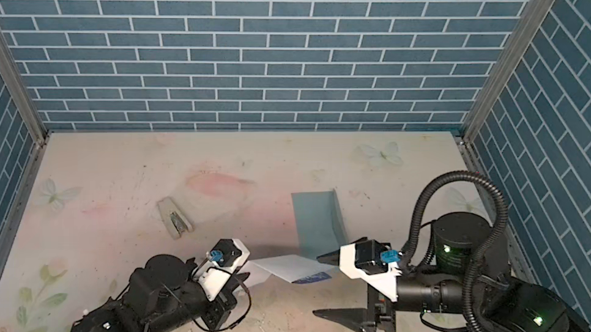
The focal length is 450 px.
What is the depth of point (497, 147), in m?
1.161
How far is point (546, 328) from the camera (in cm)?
46.1
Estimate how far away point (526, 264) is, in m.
1.044
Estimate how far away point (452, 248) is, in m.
0.492
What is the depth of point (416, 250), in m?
0.488
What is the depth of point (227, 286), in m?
0.653
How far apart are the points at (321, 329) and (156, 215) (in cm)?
45.2
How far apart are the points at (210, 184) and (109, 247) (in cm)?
28.7
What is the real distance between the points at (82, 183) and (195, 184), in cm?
28.5
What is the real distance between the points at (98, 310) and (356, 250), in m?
0.348
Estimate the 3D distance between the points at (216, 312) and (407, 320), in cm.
45.6
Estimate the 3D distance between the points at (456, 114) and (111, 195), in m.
0.956
